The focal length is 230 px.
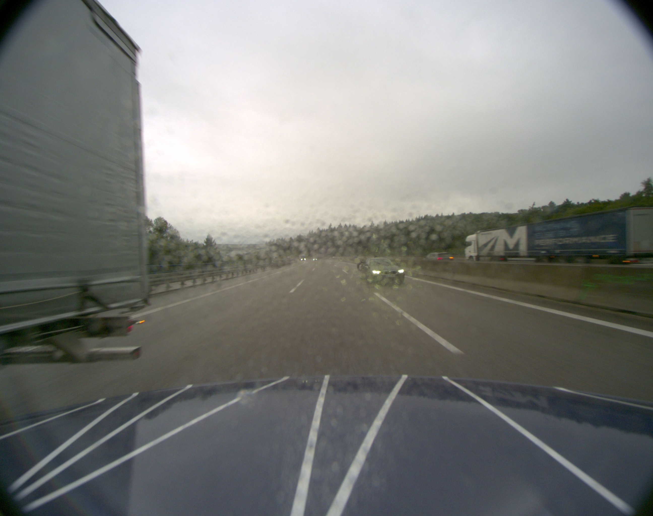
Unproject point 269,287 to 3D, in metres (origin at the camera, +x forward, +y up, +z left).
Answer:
(13.53, -1.60, 3.43)

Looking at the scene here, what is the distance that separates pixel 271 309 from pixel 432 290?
24.0 feet

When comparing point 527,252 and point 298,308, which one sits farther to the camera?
point 527,252

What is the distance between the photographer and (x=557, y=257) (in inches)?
722

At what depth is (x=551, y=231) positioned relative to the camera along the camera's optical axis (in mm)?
18618

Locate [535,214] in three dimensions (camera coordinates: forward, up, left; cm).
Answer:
(4699, 946, -4251)

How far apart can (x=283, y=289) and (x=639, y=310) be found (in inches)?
466

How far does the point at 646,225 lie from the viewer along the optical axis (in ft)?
43.0

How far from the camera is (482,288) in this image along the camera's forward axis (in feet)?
31.7

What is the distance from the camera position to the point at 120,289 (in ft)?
7.69

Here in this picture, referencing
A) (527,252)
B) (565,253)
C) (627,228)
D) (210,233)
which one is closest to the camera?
(627,228)

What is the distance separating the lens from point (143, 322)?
265 centimetres

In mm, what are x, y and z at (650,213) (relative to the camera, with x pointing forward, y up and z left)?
(13019, 2676, -18330)

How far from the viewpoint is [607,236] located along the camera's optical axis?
14882 millimetres

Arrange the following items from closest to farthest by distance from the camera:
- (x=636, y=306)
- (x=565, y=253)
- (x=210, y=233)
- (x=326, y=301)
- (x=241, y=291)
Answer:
(x=636, y=306), (x=326, y=301), (x=241, y=291), (x=565, y=253), (x=210, y=233)

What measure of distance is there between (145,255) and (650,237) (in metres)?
22.8

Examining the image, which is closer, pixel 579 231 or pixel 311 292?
pixel 311 292

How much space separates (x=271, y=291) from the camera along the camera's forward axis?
11840mm

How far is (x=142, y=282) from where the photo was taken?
2.52 meters

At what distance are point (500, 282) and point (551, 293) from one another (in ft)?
6.65

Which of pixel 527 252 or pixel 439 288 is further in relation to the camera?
pixel 527 252

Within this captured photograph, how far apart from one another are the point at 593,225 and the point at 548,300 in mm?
15193

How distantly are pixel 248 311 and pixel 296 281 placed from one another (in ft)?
29.8
